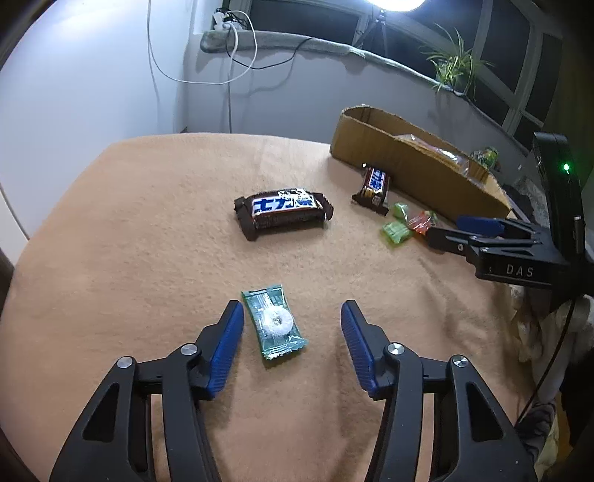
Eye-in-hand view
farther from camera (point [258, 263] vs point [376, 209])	Point [376, 209].
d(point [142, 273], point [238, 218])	86 mm.
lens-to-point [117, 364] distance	57 mm.
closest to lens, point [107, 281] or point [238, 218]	Point [107, 281].
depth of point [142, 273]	130 mm.
